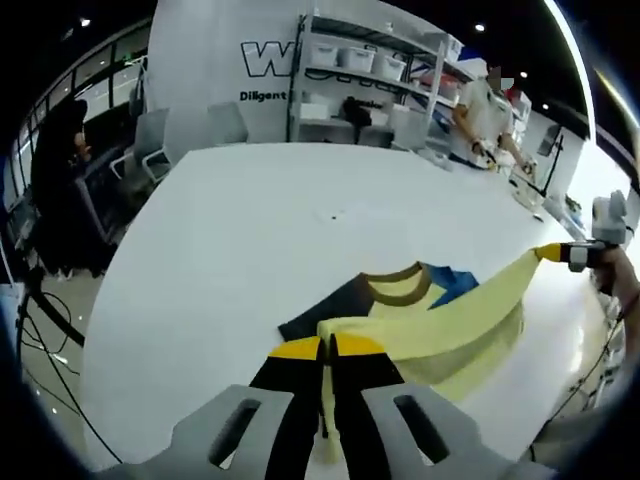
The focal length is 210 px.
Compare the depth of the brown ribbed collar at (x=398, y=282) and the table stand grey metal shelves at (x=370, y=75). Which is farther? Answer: the table stand grey metal shelves
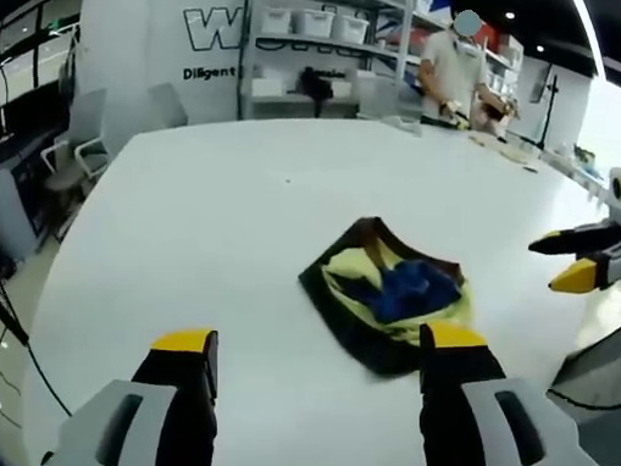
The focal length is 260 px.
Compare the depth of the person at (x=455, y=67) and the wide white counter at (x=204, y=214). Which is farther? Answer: the person
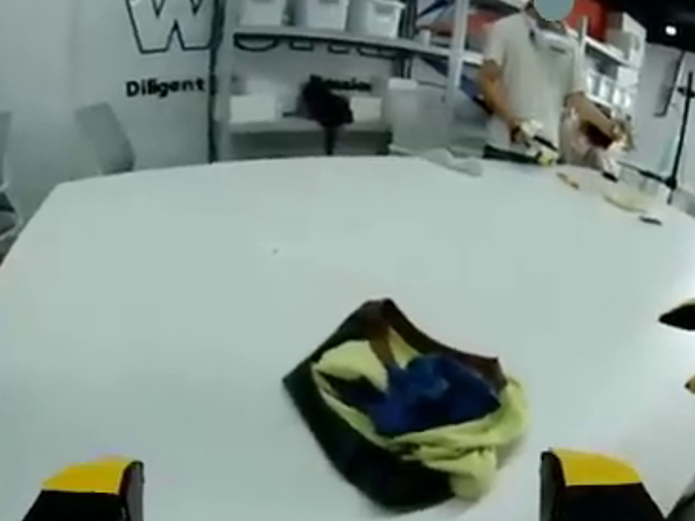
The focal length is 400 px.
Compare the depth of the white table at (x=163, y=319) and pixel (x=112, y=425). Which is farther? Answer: the white table at (x=163, y=319)
